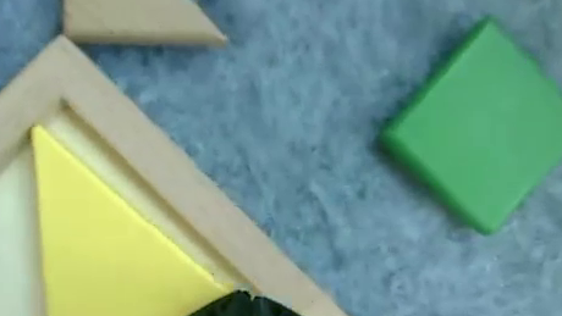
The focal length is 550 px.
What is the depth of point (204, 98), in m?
0.126
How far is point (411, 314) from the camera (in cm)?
13.5
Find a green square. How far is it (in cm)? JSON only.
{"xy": [487, 140], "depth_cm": 12.3}
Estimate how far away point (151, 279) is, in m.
0.118
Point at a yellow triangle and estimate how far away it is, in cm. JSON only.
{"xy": [115, 266], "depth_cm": 11.7}
